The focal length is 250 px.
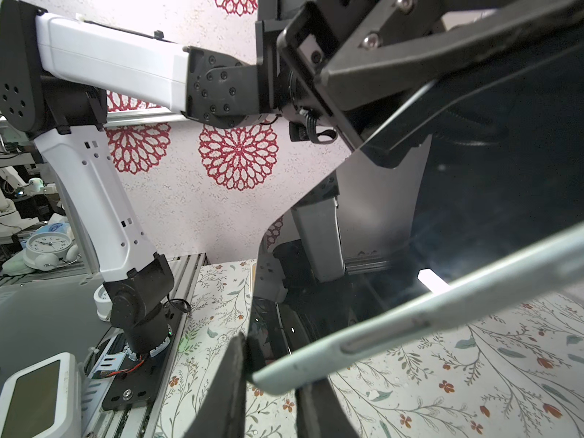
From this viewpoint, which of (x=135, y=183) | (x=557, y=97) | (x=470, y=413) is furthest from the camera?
(x=135, y=183)

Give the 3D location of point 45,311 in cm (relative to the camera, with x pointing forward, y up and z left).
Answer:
(50.9, -19.4, 55.7)

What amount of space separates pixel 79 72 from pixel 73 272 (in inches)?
25.41

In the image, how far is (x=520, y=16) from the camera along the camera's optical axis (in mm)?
73

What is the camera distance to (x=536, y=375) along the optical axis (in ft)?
1.19

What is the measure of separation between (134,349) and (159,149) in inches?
17.26

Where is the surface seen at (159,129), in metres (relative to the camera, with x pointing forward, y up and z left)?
(0.589, 0.211, 0.336)

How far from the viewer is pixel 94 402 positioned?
0.33 metres

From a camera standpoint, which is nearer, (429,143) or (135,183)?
(429,143)

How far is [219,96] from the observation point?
0.673 ft

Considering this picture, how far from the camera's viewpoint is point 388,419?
0.31m

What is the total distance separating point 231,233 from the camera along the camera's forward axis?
0.72 meters

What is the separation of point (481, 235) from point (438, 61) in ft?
0.20

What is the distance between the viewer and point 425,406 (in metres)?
0.33

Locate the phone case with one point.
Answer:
(417, 319)

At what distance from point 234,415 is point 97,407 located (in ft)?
1.37

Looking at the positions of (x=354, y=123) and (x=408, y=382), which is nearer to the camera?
(x=354, y=123)

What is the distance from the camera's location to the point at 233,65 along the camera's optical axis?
19.5 centimetres
